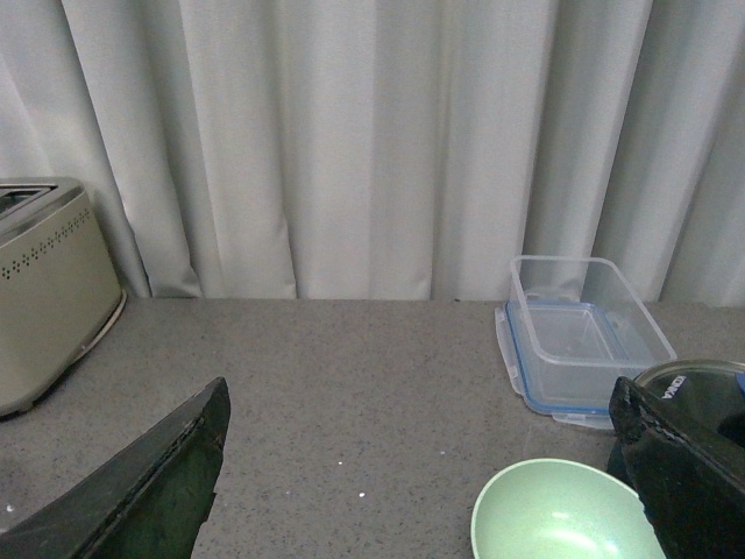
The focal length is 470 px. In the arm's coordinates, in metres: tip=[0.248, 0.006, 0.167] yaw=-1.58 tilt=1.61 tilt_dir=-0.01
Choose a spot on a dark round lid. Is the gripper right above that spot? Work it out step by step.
Dark round lid: pixel (699, 390)
Going straight down, the gripper lands: below the picture
Offset right in the picture ~ 0.249 m
Offset up in the picture ~ 0.212 m
Picture right, in the arm's axes = (cos(yaw), sin(yaw)) = (cos(-1.58), sin(-1.58)) = (-0.009, -1.000)
Picture up, in the arm's axes = (-sin(yaw), cos(yaw)) = (1.000, -0.009)
Move = offset right * picture right + offset up * picture up = 0.249 * (-0.009, -1.000) + 0.212 * (1.000, -0.009) = (0.210, -0.251) m
New position = tip + move = (0.248, 0.006) + (0.210, -0.251) = (0.458, -0.245) m
Length of the move = sqrt(0.210**2 + (-0.251)**2) = 0.327 m
Lined up (within 0.02 m)? 0.327 >= 0.02, so no
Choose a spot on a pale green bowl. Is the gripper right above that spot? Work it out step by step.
Pale green bowl: pixel (565, 512)
Going straight down, the gripper lands: below the picture
Offset right in the picture ~ 0.131 m
Offset up in the picture ~ 0.153 m
Picture right, in the arm's axes = (cos(yaw), sin(yaw)) = (cos(-1.58), sin(-1.58)) = (-0.009, -1.000)
Picture up, in the arm's axes = (-sin(yaw), cos(yaw)) = (1.000, -0.009)
Move = offset right * picture right + offset up * picture up = 0.131 * (-0.009, -1.000) + 0.153 * (1.000, -0.009) = (0.152, -0.132) m
New position = tip + move = (0.248, 0.006) + (0.152, -0.132) = (0.400, -0.126) m
Length of the move = sqrt(0.152**2 + (-0.132)**2) = 0.201 m
Lined up (within 0.02 m)? 0.201 >= 0.02, so no
